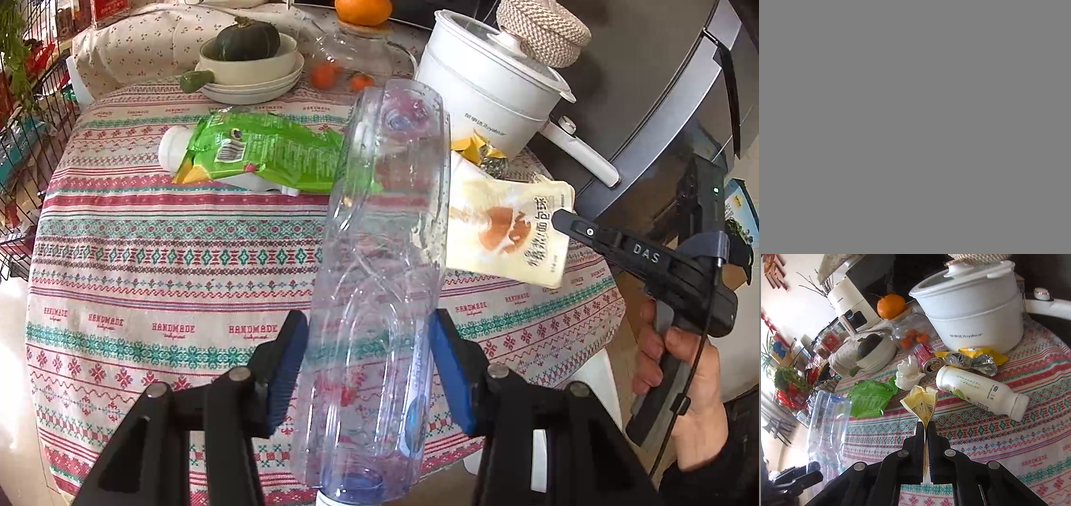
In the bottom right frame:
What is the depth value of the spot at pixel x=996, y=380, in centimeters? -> 22.9 cm
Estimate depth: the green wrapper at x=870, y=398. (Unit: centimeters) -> 30.7 cm
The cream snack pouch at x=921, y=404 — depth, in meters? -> 0.138 m
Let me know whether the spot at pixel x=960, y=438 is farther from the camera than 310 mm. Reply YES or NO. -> NO
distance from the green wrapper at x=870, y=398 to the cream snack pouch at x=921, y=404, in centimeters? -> 20.2 cm
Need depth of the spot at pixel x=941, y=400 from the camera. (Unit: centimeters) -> 27.0 cm
